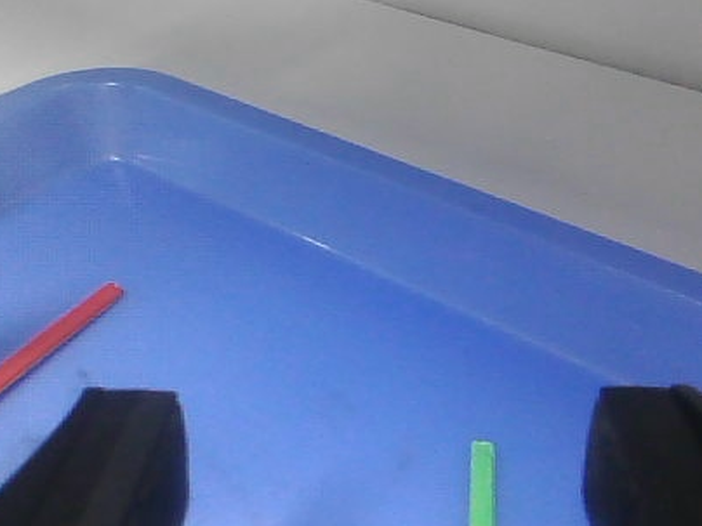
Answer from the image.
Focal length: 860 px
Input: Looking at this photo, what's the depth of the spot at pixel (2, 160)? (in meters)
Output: About 0.293m.
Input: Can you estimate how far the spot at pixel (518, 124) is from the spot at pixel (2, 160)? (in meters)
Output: About 0.198m.
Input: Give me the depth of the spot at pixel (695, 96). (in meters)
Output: About 0.377m.
